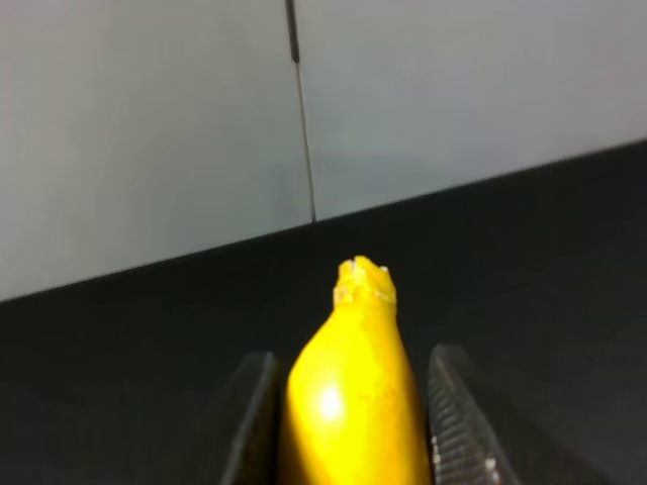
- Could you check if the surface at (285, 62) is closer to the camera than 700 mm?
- Yes
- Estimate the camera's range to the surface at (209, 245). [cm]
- 48.9 cm
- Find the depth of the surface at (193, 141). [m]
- 0.415 m
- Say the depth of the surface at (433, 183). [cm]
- 50.7 cm
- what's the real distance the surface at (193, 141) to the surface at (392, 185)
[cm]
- 16.7 cm
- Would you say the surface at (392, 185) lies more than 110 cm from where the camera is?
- No
